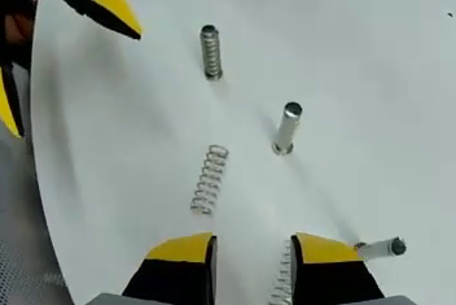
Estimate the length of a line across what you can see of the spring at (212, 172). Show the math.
Physical size ~ 5.5 cm
Edges: (200, 213), (220, 145)
Size in the image = sqrt((220 - 200)**2 + (213 - 145)**2) = 71 px
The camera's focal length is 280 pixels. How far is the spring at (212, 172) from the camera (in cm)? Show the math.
Depth = focal length * physical size / size in the image = 280 * 5.5 / 71 = 21.7 cm
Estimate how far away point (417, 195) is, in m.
0.19
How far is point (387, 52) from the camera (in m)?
0.28
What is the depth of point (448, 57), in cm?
27.8
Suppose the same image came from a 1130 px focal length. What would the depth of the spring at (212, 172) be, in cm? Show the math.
Depth = focal length * physical size / size in the image = 1130 * 5.5 / 71 = 87.5 cm
